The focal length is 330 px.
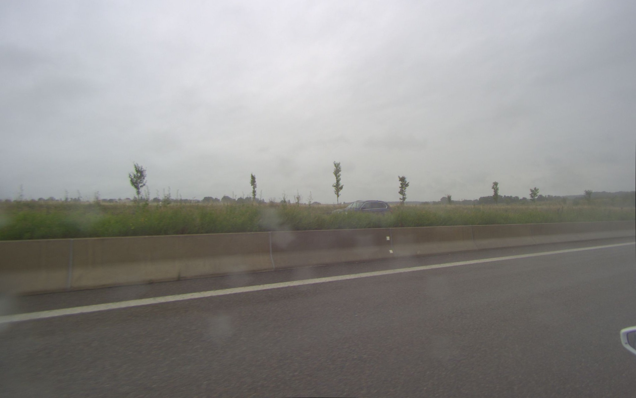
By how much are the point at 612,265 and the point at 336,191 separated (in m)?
30.5

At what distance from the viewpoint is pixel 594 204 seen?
55.3ft

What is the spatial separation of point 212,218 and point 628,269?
381 inches

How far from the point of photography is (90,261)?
17.9 ft

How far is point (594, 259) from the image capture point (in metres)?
8.71

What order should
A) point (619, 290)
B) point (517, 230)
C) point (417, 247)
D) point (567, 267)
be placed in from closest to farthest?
point (619, 290) → point (567, 267) → point (417, 247) → point (517, 230)

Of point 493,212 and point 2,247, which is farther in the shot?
point 493,212

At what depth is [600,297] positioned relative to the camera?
543 centimetres

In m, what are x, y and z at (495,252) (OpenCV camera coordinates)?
(5.21, 1.45, 9.73)

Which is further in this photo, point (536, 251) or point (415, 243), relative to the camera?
point (536, 251)

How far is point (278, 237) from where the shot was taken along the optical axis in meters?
7.28

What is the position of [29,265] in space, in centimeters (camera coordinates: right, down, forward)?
(-452, 95, 507)

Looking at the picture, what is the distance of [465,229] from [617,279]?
4240 mm

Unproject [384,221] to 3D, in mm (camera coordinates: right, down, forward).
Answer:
(1787, 528, 9121)

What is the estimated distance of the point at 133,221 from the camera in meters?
6.04

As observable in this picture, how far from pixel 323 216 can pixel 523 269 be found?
15.7ft

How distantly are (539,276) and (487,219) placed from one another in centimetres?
525

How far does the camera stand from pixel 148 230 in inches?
243

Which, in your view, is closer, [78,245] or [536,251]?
[78,245]

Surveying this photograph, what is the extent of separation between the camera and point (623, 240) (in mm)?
13544

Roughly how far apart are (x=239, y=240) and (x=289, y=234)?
1.14 m

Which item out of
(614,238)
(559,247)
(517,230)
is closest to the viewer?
(559,247)

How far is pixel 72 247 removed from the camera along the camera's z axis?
17.7ft
